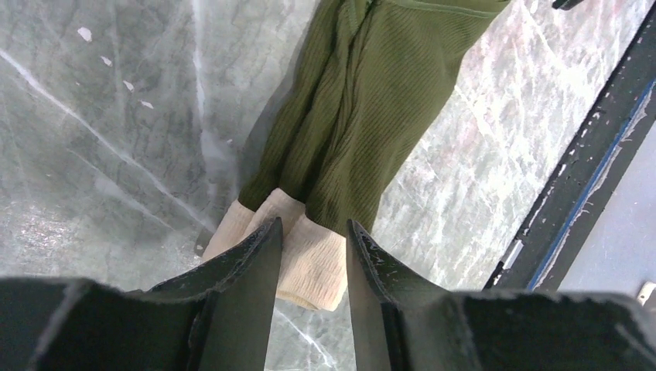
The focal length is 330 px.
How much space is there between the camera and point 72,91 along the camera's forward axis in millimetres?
119

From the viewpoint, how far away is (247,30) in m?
0.14

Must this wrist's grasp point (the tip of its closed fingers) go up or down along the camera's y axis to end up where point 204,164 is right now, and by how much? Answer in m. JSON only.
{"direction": "up", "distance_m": 0.028}

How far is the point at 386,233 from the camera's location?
0.711 feet

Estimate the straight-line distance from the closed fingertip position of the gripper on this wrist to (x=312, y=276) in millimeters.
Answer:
26

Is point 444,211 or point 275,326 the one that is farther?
point 444,211

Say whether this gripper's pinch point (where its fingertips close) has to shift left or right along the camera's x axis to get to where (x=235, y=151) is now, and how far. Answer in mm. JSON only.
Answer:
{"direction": "left", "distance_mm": 36}

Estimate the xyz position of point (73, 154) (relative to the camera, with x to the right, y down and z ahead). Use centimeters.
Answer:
(-9.5, -1.2, 12.4)

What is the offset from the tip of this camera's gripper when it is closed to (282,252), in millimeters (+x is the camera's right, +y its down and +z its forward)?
(-14, 12, 4)

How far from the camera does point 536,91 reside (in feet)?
0.84

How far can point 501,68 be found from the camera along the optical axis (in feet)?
0.75

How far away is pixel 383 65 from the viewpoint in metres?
0.16

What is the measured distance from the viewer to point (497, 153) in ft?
0.83

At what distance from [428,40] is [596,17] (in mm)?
205

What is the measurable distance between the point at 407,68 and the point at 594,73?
9.21 inches

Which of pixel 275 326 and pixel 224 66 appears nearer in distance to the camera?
pixel 224 66

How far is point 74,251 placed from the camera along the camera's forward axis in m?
0.13

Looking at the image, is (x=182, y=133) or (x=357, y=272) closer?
(x=357, y=272)

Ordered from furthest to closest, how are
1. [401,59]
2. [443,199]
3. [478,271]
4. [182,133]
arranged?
[478,271] > [443,199] > [401,59] > [182,133]

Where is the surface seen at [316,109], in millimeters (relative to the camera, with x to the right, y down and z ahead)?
(-5, -36, 153)

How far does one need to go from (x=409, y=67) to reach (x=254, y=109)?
3.13 inches

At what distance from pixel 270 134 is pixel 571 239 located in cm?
34.9

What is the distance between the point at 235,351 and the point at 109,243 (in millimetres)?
92

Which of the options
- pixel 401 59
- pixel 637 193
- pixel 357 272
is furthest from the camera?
pixel 637 193

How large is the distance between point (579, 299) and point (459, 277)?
0.856 feet

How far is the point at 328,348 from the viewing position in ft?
0.72

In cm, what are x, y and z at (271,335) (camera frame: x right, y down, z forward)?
(-3.2, 8.6, 19.3)
